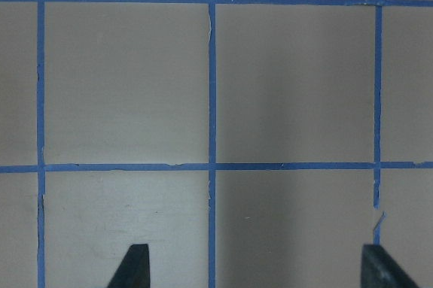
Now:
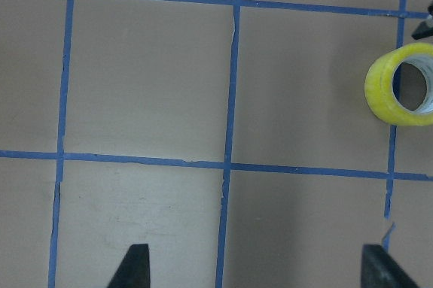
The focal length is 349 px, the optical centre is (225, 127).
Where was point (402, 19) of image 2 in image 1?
[379, 7]
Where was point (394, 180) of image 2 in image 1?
[382, 170]
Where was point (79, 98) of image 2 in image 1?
[56, 108]
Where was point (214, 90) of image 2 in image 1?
[195, 91]
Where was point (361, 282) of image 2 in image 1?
on the gripper
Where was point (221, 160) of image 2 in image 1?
[206, 161]
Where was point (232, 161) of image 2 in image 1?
[217, 161]
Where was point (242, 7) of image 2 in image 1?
[217, 5]
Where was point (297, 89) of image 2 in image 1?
[279, 85]
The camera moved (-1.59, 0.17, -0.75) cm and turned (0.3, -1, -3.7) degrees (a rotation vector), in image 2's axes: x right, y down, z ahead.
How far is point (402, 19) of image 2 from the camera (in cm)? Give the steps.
In image 1: (379, 7)
Lens distortion: small
Without the rotation = (379, 7) rotated by (-0.3, 1, 3.7) degrees = (393, 19)
Parallax in x = 393 - 402 = -9 px, too small to triangulate
Estimated depth ≈ 51.6 cm
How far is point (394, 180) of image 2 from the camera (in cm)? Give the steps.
In image 1: (382, 170)
Lens distortion: small
Without the rotation = (382, 170) rotated by (-0.3, 1, 3.7) degrees = (386, 183)
Parallax in x = 386 - 394 = -8 px, too small to triangulate
Estimated depth ≈ 51.5 cm
